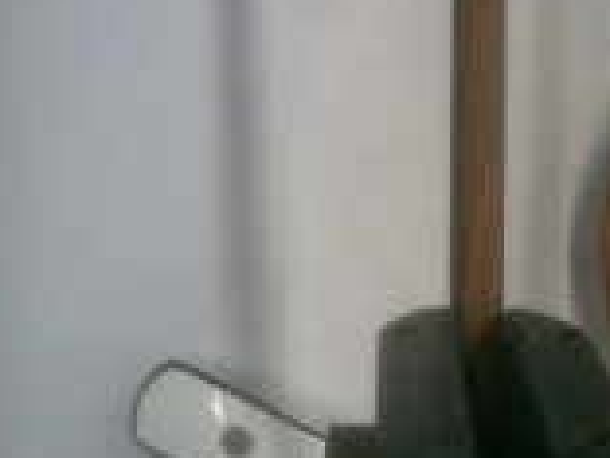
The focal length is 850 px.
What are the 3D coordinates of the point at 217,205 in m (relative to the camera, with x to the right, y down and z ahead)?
(-0.016, -0.004, 0.168)

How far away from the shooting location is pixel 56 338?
0.532 ft

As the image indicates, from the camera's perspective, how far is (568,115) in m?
0.179

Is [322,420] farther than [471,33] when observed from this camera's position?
Yes

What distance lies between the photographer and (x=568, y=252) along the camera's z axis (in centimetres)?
17.6

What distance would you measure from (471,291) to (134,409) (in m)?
0.091

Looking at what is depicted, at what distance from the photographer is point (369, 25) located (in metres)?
0.175

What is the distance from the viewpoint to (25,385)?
161mm

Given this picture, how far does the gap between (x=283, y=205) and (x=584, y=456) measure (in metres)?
0.109

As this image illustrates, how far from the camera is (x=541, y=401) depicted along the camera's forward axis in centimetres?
7.4

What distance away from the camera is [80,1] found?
0.553 feet

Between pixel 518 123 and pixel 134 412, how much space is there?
9.6cm

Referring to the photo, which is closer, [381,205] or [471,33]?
[471,33]

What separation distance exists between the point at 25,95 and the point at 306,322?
0.066 m

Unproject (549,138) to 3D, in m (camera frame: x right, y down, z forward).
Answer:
(0.052, -0.019, 0.178)

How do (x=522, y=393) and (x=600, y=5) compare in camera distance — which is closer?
(x=522, y=393)

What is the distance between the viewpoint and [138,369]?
16.3cm

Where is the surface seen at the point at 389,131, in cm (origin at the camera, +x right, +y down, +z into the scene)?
(1.7, -1.9, 17.3)

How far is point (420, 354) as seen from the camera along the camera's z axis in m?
0.086

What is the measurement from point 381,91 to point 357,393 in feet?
0.199

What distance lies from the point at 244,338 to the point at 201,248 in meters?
0.019
